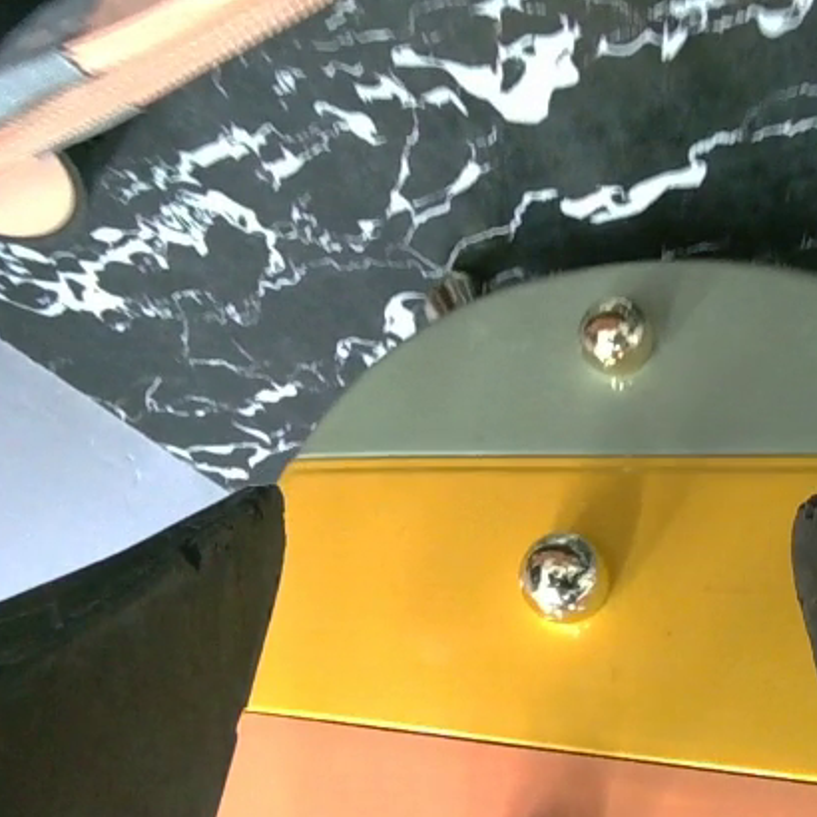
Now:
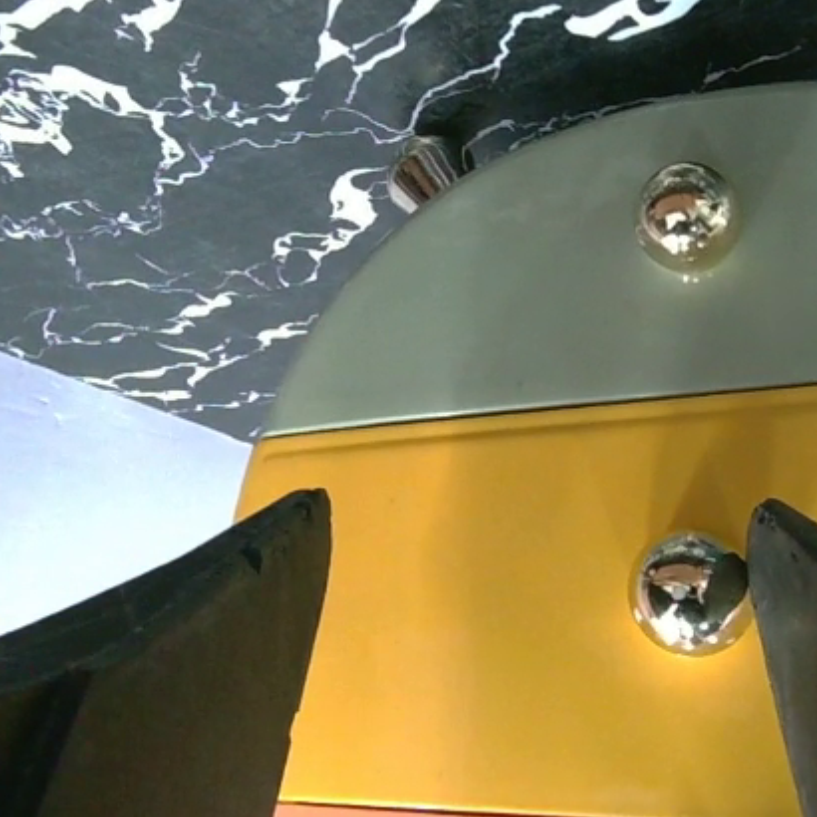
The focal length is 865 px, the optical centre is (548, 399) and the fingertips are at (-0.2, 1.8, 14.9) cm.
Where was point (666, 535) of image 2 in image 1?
[552, 534]
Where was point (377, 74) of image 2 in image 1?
[429, 226]
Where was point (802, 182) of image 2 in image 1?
[703, 324]
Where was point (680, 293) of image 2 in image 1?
[603, 388]
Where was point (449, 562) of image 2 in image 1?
[400, 553]
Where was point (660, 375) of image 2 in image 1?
[578, 440]
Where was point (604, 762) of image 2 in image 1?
[481, 696]
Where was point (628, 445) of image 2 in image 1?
[546, 484]
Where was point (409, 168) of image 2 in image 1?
[439, 290]
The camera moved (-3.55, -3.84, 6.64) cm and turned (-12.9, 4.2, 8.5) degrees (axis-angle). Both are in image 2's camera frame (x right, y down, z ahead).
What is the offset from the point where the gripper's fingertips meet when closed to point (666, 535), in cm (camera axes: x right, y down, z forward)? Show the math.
Match in image 1: (552, 534)
Lens distortion: small
With the camera's turn undone = (552, 534) rotated by (12.9, -4.2, -8.5) degrees = (494, 341)
Disparity in y = 341 - 535 = -194 px
Pixels from centre = 341 - 399 = -58 px
Depth = (focal length × move down - pixels from centre × move ahead) / disparity = (865 × (-3.84) - (-58) × 6.64) / (-194) = (-3321.6 - (-385.12)) / (-194) = -2936.48 / (-194) = 15.1 cm
Right of the camera = (x - centre x) × depth / focal length = (666 - 548) × 15.1 / 865 = 2.1 cm
Down from the camera = (y - centre y) × depth / focal length = (535 - 399) × 15.1 / 865 = 2.4 cm
Offset = (right, down, depth) - fingertips = (2.1, 2.4, 15.1) - (-0.2, 1.8, 14.9) = (2.3, 0.6, 0.2) cm
Between the fingers? maybe
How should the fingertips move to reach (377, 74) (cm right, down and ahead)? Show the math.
Match in image 1: (429, 226)
Lens distortion: small
With the camera's turn undone = (429, 226) rotated by (12.9, -4.2, -8.5) degrees = (311, 33)
Disparity in x = 311 - 377 = -66 px
Pixels from centre = 311 - 548 = -237 px
Depth = (focal length × move right - pixels from centre × move ahead) / disparity = (865 × (-3.55) - (-237) × 6.64) / (-66) = (-3070.75 - (-1573.68)) / (-66) = -1497.07 / (-66) = 22.7 cm
Right of the camera = (x - centre x) × depth / focal length = (377 - 548) × 22.7 / 865 = -4.5 cm
Down from the camera = (y - centre y) × depth / focal length = (74 - 399) × 22.7 / 865 = -8.5 cm
Offset = (right, down, depth) - fingertips = (-4.5, -8.5, 22.7) - (-0.2, 1.8, 14.9) = (-4.3, -10.3, 7.8) cm
Between the fingers? no
